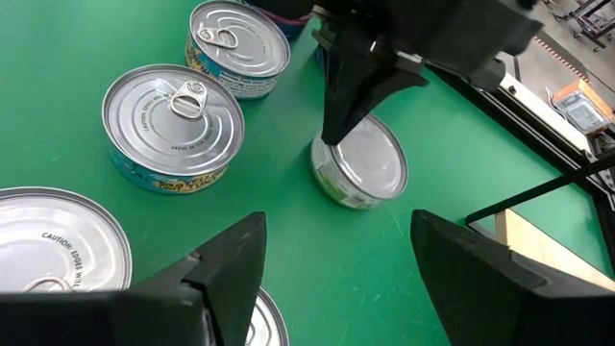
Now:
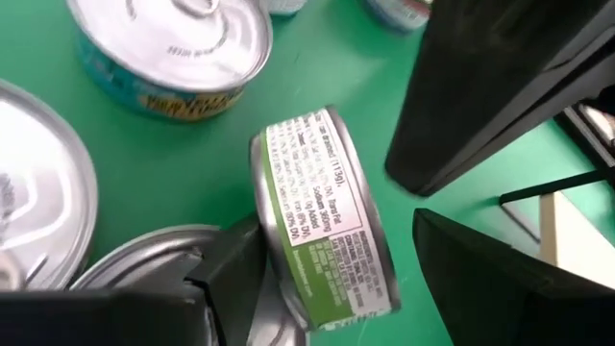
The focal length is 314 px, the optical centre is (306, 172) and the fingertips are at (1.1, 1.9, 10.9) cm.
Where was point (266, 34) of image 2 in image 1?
[240, 121]
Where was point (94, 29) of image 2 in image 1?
[122, 143]
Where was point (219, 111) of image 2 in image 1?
[211, 182]
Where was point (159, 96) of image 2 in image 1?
[167, 181]
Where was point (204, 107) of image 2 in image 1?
[199, 183]
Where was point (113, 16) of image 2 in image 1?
[133, 132]
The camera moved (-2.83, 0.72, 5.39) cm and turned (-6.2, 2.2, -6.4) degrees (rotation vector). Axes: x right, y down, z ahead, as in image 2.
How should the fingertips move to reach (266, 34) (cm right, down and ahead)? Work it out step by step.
Same point in image 1: (240, 121)
Lens distortion: small
With the camera's turn undone = (240, 121) rotated by (6.2, -2.2, 6.4) degrees = (234, 77)
Disparity in y = 77 - 34 = 43 px
Pixels from centre = 77 - 172 = -95 px
Depth = (focal length × move down - pixels from centre × move ahead) / disparity = (314 × 0.72 - (-95) × 5.39) / 43 = (226.08 - (-512.05)) / 43 = 738.13 / 43 = 17.2 cm
Right of the camera = (x - centre x) × depth / focal length = (266 - 306) × 17.2 / 314 = -2.2 cm
Down from the camera = (y - centre y) × depth / focal length = (34 - 172) × 17.2 / 314 = -7.6 cm
Offset = (right, down, depth) - fingertips = (-2.2, -7.6, 17.2) - (1.1, 1.9, 10.9) = (-3.3, -9.5, 6.3) cm
Between the fingers? no
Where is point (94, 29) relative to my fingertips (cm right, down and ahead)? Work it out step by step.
Same point in image 1: (122, 143)
Lens distortion: small
With the camera's turn undone = (122, 143) rotated by (6.2, -2.2, 6.4) degrees = (108, 85)
Disparity in y = 85 - 29 = 56 px
Pixels from centre = 85 - 172 = -87 px
Depth = (focal length × move down - pixels from centre × move ahead) / disparity = (314 × 0.72 - (-87) × 5.39) / 56 = (226.08 - (-468.93)) / 56 = 695.01 / 56 = 12.4 cm
Right of the camera = (x - centre x) × depth / focal length = (94 - 306) × 12.4 / 314 = -8.4 cm
Down from the camera = (y - centre y) × depth / focal length = (29 - 172) × 12.4 / 314 = -5.6 cm
Offset = (right, down, depth) - fingertips = (-8.4, -5.6, 12.4) - (1.1, 1.9, 10.9) = (-9.5, -7.5, 1.5) cm
Between the fingers? no
